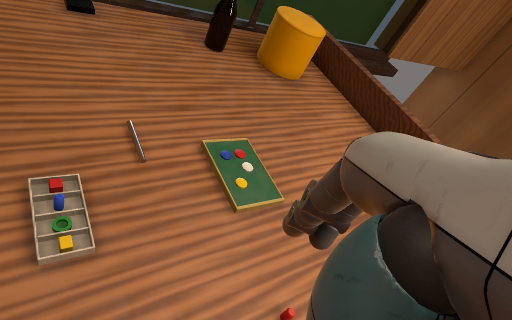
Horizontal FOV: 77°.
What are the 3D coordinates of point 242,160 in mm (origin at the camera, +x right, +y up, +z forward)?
(-31, -1, 734)

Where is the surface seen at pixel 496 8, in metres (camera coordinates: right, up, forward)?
(1.536, 0.967, 2.071)

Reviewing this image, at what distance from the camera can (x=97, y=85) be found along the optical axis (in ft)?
2.386

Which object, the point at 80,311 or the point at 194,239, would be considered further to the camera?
the point at 194,239

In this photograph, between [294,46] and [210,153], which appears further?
[294,46]

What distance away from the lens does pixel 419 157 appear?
0.102 meters

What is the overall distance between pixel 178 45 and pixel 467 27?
199.8cm

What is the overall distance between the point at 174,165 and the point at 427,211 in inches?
24.04

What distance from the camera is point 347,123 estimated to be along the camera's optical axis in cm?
110.3

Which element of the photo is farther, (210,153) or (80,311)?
(210,153)

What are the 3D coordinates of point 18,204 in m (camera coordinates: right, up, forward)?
(-0.353, -0.066, 0.482)

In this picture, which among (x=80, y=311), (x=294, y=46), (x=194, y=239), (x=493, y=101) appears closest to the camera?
(x=80, y=311)

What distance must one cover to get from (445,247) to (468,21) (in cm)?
251.0

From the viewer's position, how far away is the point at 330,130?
3.353 feet

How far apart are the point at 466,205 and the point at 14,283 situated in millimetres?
513

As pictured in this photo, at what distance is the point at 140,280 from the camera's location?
0.480 meters

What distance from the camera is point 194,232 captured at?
572mm

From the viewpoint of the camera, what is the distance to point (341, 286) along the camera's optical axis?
95mm

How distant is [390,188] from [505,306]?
47 millimetres

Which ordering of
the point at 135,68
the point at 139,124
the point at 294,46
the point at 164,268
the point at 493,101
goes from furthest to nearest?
the point at 493,101
the point at 294,46
the point at 135,68
the point at 139,124
the point at 164,268

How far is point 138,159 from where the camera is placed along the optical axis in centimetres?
63.2

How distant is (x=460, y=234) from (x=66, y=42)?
92.4cm

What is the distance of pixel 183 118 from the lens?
77.1 cm
